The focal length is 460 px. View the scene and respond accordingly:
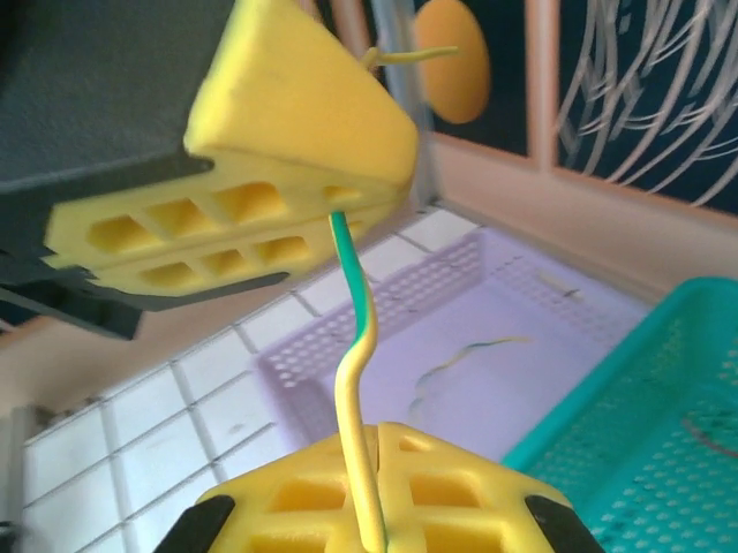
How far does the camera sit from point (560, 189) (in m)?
0.61

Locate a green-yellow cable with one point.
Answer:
(348,271)

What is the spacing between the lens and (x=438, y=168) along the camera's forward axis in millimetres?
824

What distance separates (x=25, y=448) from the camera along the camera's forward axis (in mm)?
581

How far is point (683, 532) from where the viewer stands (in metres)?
0.34

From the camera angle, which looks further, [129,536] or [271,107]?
[129,536]

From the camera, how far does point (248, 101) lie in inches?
2.50

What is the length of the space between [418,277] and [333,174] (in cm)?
49.6

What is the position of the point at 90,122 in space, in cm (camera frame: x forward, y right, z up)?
(6.2, -3.8, 2.2)

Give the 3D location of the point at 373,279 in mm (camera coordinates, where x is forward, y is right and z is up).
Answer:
(685, 7, 3)

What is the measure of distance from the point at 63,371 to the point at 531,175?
28.72 inches

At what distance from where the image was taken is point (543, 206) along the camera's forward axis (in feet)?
2.14

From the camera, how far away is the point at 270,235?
8.4 centimetres

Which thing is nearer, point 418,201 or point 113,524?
point 113,524

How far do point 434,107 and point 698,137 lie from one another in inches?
15.95

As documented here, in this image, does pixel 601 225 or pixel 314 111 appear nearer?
pixel 314 111

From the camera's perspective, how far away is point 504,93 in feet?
1.99

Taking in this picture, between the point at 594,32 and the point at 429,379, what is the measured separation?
0.41 m
